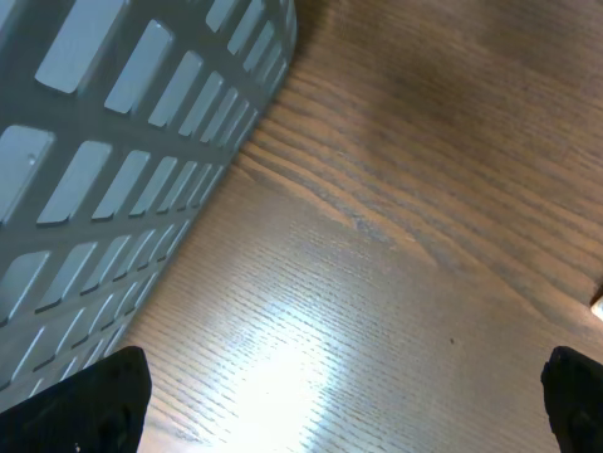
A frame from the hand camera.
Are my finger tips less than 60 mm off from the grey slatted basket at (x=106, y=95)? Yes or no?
no
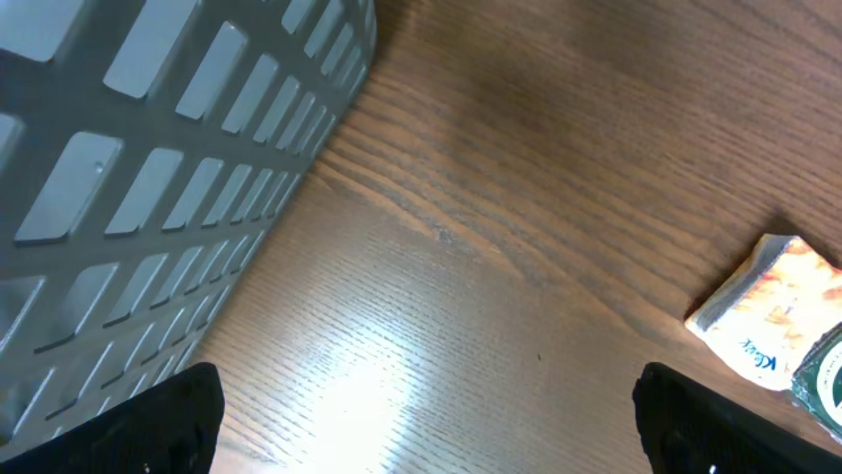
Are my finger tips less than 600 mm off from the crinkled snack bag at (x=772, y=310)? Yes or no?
yes
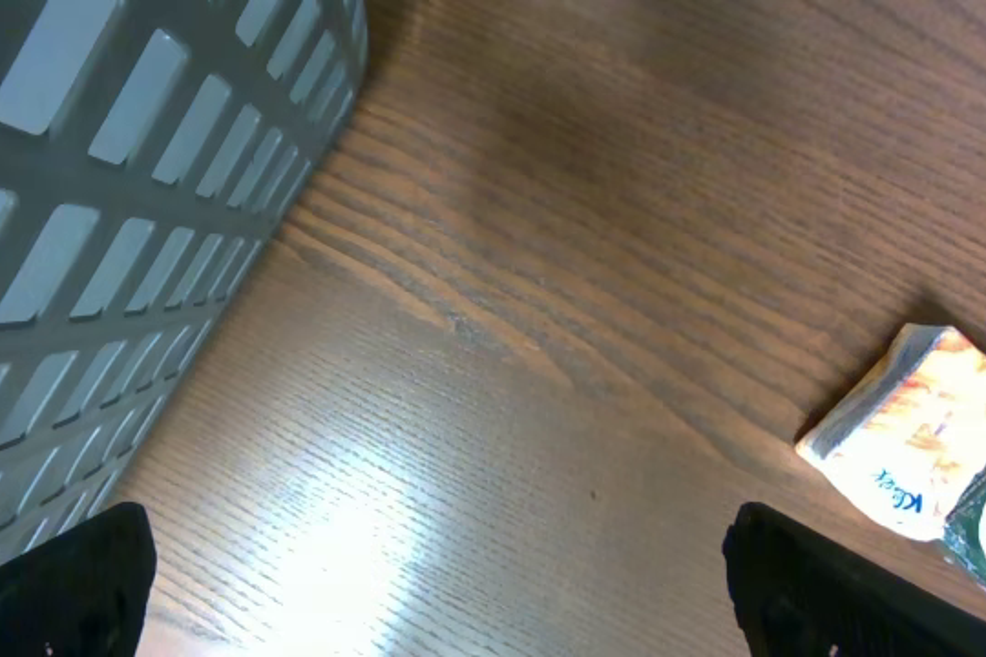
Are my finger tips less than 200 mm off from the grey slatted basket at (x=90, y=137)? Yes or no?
yes
